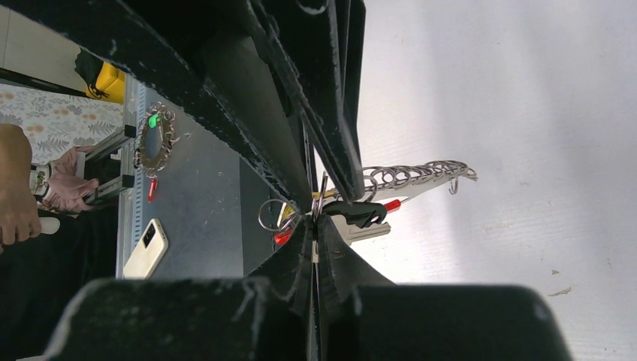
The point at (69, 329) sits 3.0 centimeters from the camera.
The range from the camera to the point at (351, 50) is 12.4 centimeters.
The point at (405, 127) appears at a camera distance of 36.4 centimeters.
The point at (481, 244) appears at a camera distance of 30.2 centimeters.
